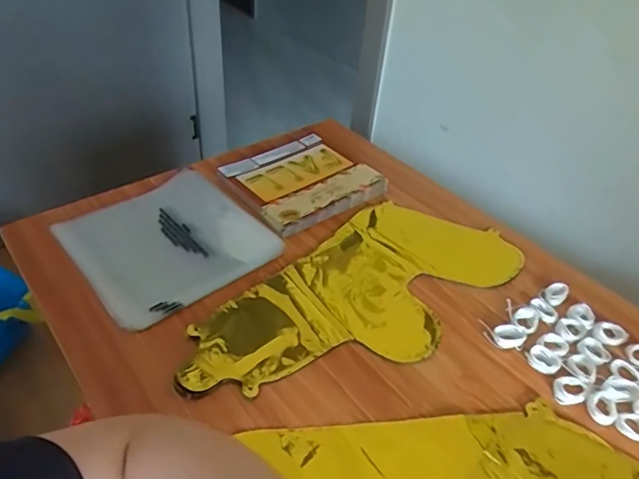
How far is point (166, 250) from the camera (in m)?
0.606
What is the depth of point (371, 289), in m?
0.551
